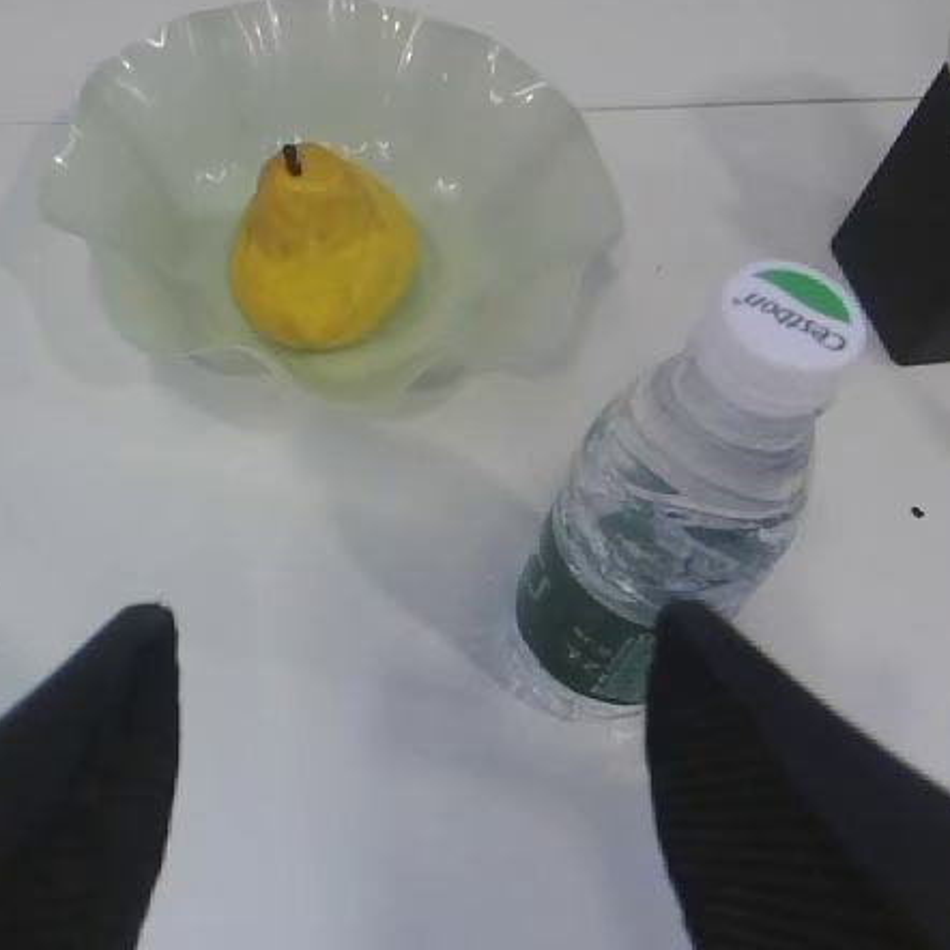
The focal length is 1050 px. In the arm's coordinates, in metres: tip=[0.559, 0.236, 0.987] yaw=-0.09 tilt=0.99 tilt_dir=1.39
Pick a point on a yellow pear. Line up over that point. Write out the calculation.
Yellow pear: at (321, 254)
Where the gripper would land: below the picture
Gap right in the picture: about -0.009 m
Gap up in the picture: about 0.218 m
Picture right, in the arm's axes = (cos(yaw), sin(yaw)) = (cos(-0.09), sin(-0.09)) = (0.996, -0.090)
Picture up, in the arm's axes = (-sin(yaw), cos(yaw)) = (0.090, 0.996)
Move = gap right * picture right + gap up * picture up = -0.009 * (0.996, -0.090) + 0.218 * (0.090, 0.996) = (0.011, 0.218) m
New position = tip + move = (0.559, 0.236) + (0.011, 0.218) = (0.570, 0.454) m
Length of the move = sqrt(0.011^2 + 0.218^2) = 0.218 m
Lined up before moving (within 0.02 m)? 0.218 >= 0.02, so no
